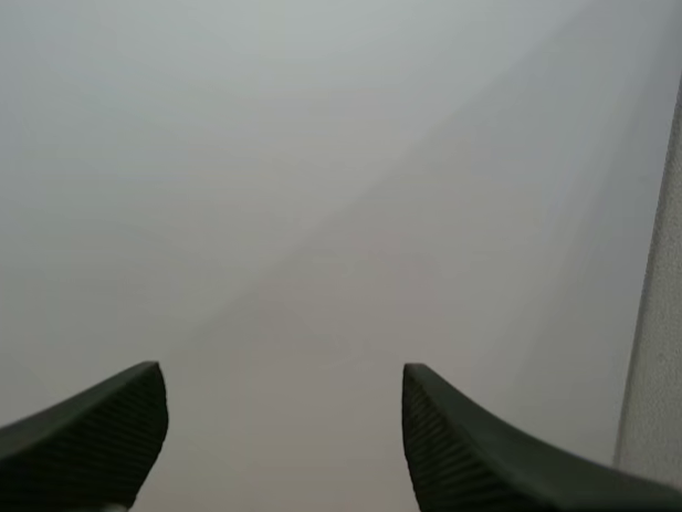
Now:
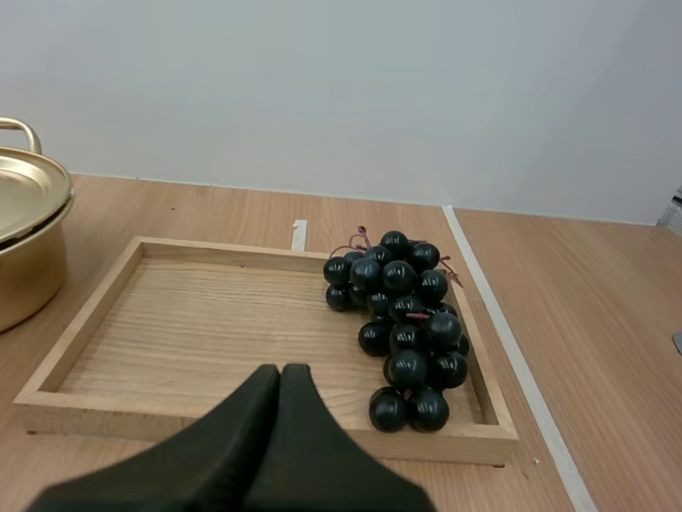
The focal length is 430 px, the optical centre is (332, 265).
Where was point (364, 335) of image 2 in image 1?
out of view
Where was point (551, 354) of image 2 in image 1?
out of view
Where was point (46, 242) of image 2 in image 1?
out of view
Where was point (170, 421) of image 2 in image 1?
out of view
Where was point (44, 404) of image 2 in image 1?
out of view
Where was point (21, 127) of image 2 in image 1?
out of view
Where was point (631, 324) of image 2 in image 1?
out of view
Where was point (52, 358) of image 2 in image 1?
out of view
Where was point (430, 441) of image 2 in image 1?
out of view
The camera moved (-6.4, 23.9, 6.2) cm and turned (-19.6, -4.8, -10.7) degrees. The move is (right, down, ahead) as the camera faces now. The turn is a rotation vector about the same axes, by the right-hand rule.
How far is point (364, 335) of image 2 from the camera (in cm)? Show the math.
Same point in image 1: out of view, so can't triangulate
Depth by eye ≈ 27.7 cm
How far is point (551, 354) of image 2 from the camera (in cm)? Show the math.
Same point in image 1: out of view, so can't triangulate
Depth by eye ≈ 31.2 cm
